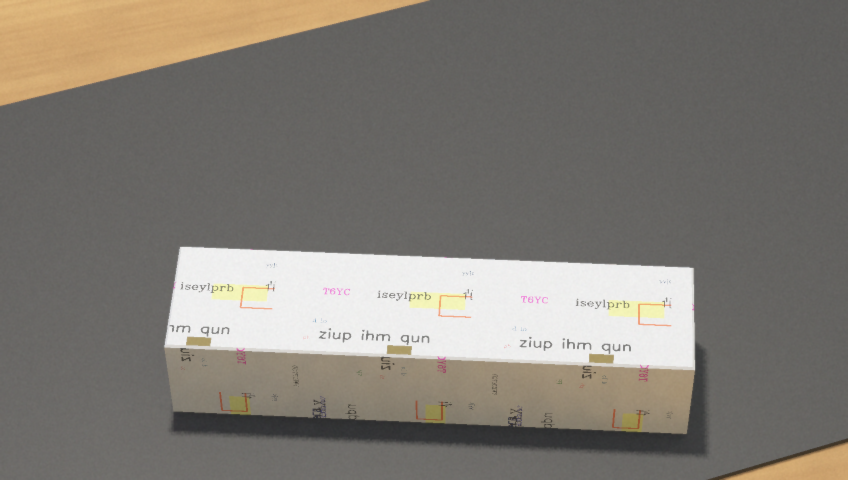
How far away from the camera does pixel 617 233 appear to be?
3.157ft

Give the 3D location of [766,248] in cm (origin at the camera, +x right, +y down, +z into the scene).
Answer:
(13.1, 0.3, 95.7)

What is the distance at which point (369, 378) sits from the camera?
2.908 ft

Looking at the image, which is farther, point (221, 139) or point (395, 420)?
point (221, 139)

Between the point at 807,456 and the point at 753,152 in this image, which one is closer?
the point at 807,456

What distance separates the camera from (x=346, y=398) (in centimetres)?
89.7

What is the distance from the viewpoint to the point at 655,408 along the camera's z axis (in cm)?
89.0

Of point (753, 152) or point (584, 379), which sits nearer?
point (584, 379)

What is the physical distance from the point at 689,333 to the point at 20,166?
0.923 feet

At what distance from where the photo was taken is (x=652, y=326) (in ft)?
2.896

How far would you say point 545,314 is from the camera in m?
0.887

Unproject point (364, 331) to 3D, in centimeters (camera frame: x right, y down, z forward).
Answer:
(-2.1, 3.2, 88.2)

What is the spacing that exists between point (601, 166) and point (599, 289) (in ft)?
0.335

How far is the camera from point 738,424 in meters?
0.905

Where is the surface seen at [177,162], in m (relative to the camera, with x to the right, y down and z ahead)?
(-0.098, -0.031, 0.987)

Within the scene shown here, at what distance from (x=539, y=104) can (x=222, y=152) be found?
0.129m

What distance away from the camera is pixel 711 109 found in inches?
39.50

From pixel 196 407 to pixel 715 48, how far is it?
273 mm

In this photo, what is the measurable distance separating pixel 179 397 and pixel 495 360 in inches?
4.64

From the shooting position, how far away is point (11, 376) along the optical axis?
0.921m

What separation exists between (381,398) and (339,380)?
0.018m
